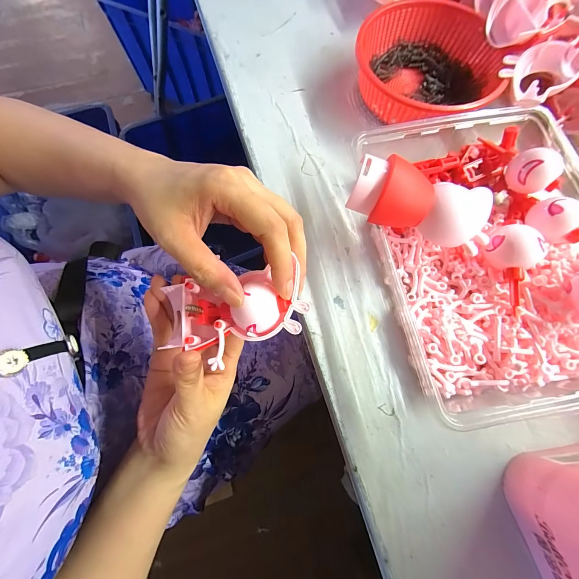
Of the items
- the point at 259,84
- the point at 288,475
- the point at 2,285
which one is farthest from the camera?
the point at 288,475

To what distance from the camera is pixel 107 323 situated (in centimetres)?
30.7

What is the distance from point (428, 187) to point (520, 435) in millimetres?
190

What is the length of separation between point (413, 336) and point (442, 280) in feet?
0.169

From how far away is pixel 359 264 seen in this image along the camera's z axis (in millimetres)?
249

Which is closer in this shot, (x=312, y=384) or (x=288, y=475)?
(x=312, y=384)

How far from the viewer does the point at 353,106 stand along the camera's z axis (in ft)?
0.955

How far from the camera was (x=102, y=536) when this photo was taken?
0.241 m

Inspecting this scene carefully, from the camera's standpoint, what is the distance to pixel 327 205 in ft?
0.857

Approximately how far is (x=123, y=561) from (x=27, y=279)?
0.234 m

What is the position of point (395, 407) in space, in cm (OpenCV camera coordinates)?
(7.8, 8.6, 22.4)

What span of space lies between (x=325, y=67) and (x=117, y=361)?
1.269ft

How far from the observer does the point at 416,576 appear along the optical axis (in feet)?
0.654

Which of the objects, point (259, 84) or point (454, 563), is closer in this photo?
point (454, 563)

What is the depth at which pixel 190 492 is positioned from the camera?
331 mm

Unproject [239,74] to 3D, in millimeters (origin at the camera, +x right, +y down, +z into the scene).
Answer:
(-54, -233, 297)

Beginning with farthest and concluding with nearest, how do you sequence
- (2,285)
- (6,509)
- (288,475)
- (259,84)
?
1. (288,475)
2. (259,84)
3. (2,285)
4. (6,509)

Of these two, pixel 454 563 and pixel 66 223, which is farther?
pixel 66 223

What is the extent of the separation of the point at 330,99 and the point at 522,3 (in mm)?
173

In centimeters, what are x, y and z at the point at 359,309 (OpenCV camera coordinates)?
(5.6, 1.5, 23.9)

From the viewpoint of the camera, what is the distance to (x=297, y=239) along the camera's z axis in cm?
19.5

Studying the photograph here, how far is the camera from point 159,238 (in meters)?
0.173

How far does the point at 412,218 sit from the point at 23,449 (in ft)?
0.941
